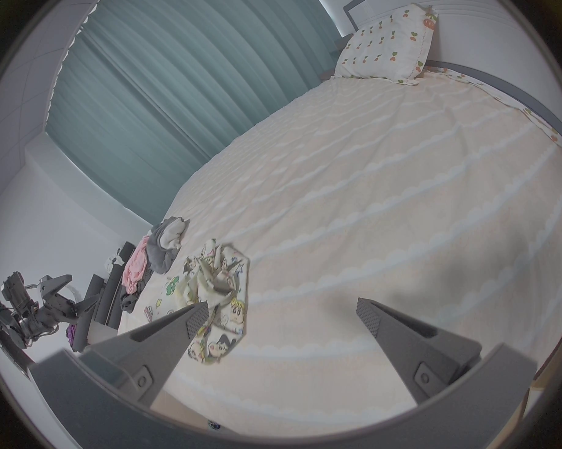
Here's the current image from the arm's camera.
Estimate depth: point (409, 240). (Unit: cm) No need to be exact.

Approx. 15 centimetres

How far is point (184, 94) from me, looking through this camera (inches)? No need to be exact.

Approx. 40 inches

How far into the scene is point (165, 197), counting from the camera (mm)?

Approx. 1828 millimetres

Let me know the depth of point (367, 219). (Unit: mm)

Approx. 199 millimetres

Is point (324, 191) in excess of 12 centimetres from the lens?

Yes

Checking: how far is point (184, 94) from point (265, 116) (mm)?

Approx. 777 millimetres

